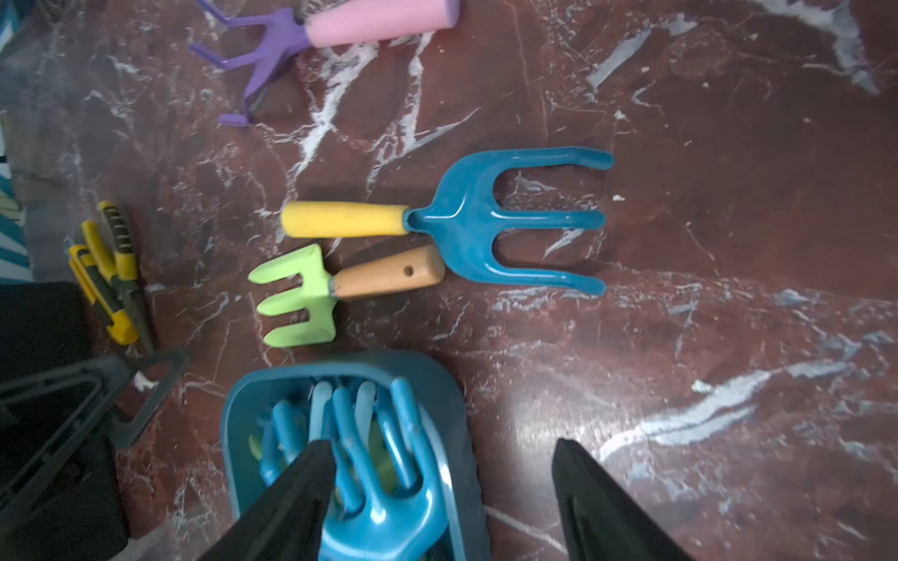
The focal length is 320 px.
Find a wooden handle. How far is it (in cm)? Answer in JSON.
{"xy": [413, 269], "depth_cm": 19.1}
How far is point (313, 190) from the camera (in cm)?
24.9
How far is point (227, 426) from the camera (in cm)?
20.9
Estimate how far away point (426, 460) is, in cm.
15.5
